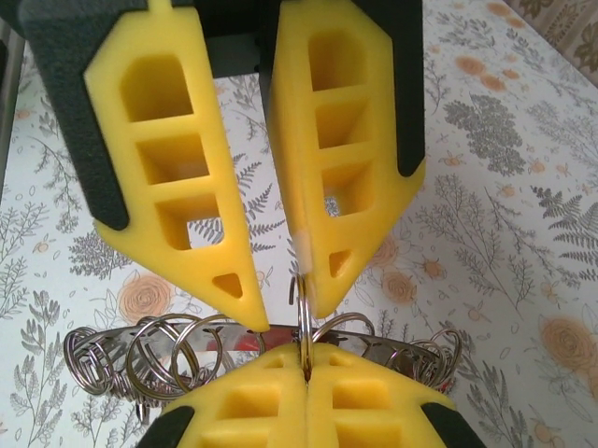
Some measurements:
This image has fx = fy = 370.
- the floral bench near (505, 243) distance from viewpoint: 33.9 cm
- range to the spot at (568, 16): 53.8 cm
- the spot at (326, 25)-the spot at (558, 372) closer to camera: the spot at (326, 25)
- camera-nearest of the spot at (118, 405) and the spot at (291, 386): the spot at (291, 386)
